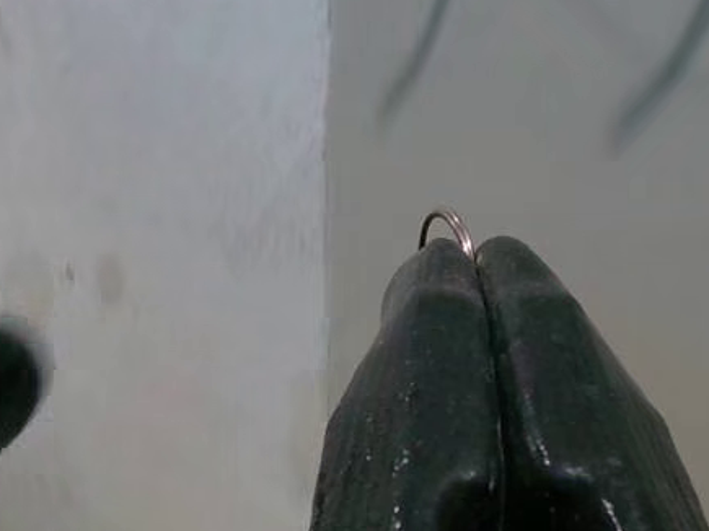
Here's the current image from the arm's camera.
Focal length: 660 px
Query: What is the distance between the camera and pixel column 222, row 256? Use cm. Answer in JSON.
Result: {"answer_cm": 23.4}
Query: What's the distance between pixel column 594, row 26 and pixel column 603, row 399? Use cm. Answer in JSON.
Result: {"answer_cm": 8.7}
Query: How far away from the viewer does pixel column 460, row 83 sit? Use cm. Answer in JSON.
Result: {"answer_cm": 14.7}
